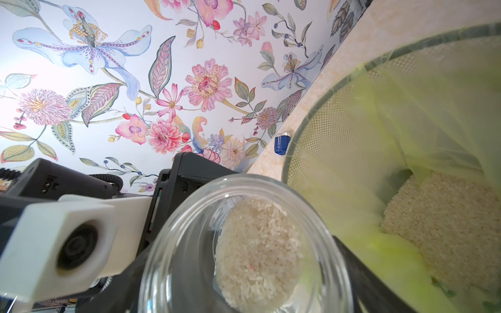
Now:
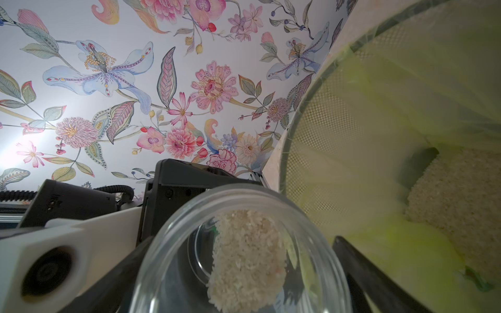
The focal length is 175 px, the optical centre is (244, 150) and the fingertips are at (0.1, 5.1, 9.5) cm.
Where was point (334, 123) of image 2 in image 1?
[335, 134]
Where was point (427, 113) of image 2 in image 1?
[414, 136]
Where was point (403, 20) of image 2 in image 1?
[415, 50]
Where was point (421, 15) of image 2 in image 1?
[431, 49]
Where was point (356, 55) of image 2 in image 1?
[368, 74]
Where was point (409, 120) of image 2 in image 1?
[397, 141]
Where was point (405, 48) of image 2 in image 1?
[411, 75]
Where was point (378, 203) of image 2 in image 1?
[361, 215]
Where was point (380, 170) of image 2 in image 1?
[365, 184]
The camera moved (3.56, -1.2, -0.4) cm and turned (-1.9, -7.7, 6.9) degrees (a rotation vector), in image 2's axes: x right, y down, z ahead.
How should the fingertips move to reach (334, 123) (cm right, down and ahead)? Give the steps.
Match in image 1: (335, 134)
Lens distortion: small
With the camera's turn undone = (335, 134) rotated by (1.9, 7.7, -6.9) degrees = (365, 113)
Disparity in x = 365 − 334 = 31 px
Pixels from centre = 365 − 244 = 121 px
Depth = (focal length × move right − pixels from centre × move ahead) / disparity = (175 × 3.56 − 121 × (-0.4)) / 31 = (623 − (-48.4)) / 31 = 671.4 / 31 = 21.7 cm
Right of the camera ≈ 11.2 cm
Down from the camera ≈ -3.1 cm
Offset = (right, down, depth) − fingertips = (11.2, -3.1, 21.7) − (0.1, 5.1, 9.5) = (11.1, -8.2, 12.2) cm
Between the fingers? no
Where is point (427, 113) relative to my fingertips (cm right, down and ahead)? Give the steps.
Match in image 1: (414, 136)
Lens distortion: small
With the camera's turn undone = (414, 136) rotated by (1.9, 7.7, -6.9) degrees = (464, 102)
Disparity in x = 464 − 427 = 37 px
Pixels from centre = 464 − 244 = 220 px
Depth = (focal length × move right − pixels from centre × move ahead) / disparity = (175 × 3.56 − 220 × (-0.4)) / 37 = (623 − (-88)) / 37 = 711 / 37 = 19.2 cm
Right of the camera ≈ 20.1 cm
Down from the camera ≈ -3.7 cm
Offset = (right, down, depth) − fingertips = (20.1, -3.7, 19.2) − (0.1, 5.1, 9.5) = (20.0, -8.8, 9.7) cm
Between the fingers? no
